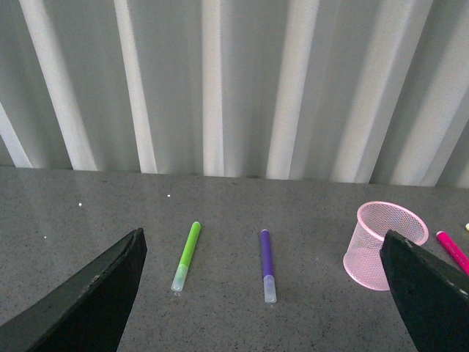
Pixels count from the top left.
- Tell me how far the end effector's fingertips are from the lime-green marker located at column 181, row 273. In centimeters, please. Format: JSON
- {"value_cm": 34.1}
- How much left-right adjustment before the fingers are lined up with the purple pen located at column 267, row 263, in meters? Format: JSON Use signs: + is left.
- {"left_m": -0.042}
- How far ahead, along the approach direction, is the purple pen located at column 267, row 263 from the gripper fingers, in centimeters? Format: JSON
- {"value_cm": 24.3}
